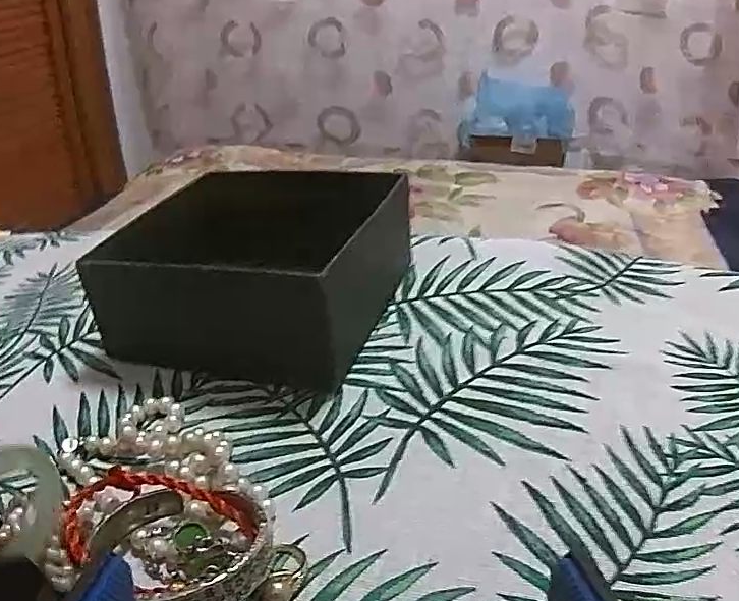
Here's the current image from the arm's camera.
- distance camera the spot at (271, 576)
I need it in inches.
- 7.0 in
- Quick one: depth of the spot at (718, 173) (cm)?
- 195.4 cm
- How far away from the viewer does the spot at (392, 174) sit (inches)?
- 13.6 in
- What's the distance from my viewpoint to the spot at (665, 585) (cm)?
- 16.9 cm
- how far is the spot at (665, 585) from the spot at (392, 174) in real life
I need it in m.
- 0.250 m
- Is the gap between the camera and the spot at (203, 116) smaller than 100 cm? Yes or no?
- no
